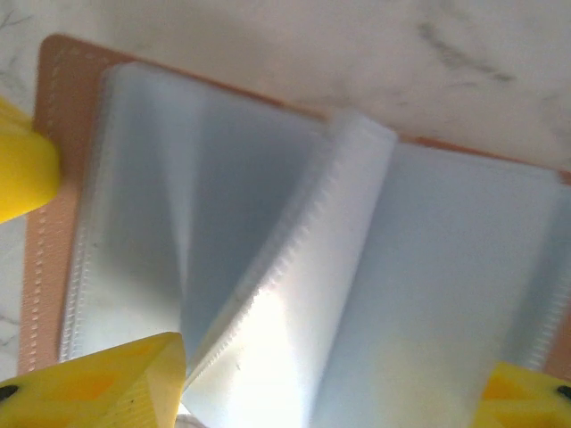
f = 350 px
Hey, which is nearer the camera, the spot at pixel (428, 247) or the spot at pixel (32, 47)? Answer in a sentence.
Depth-wise, of the spot at pixel (428, 247) and the spot at pixel (32, 47), the nearer is the spot at pixel (428, 247).
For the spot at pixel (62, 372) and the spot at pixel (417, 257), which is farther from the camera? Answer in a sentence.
Comparing the spot at pixel (417, 257) and the spot at pixel (62, 372), the more distant object is the spot at pixel (417, 257).
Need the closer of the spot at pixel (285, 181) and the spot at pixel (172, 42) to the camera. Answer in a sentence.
Depth-wise, of the spot at pixel (285, 181) and the spot at pixel (172, 42), the nearer is the spot at pixel (285, 181).
